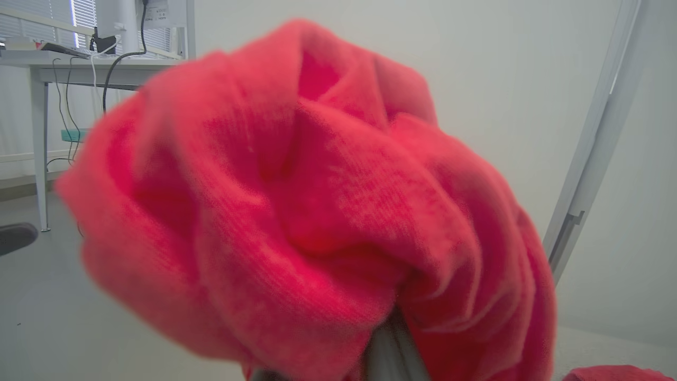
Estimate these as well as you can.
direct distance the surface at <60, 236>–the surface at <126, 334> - 882 millimeters
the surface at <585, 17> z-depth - 445 millimeters
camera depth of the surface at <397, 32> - 540 millimeters
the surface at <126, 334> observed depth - 694 millimeters
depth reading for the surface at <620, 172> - 500 millimeters
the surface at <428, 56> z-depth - 538 millimeters
